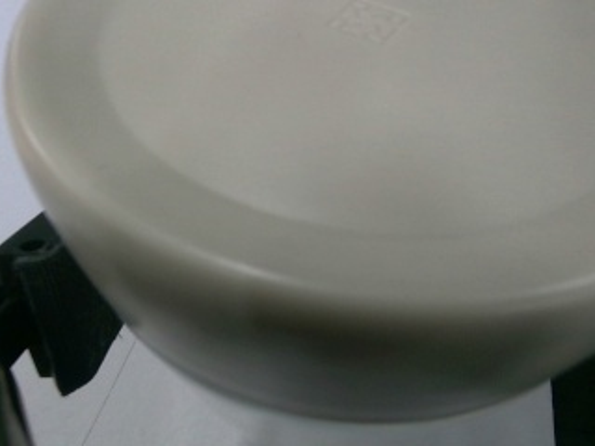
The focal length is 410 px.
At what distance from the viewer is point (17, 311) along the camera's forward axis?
7.4 centimetres

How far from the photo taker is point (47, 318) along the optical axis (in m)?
0.073

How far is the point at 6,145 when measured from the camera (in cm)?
26.4

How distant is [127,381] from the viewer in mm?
190

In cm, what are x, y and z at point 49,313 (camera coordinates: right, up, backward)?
(-4.4, -1.6, -7.3)

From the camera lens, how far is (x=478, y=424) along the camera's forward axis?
7.30 inches

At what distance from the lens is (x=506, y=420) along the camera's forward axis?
0.187 meters

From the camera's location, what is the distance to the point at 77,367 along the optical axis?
7.9 centimetres

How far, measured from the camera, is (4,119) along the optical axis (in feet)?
0.904

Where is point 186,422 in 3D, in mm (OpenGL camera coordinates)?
(-50, -90, -181)

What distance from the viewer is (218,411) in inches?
7.24
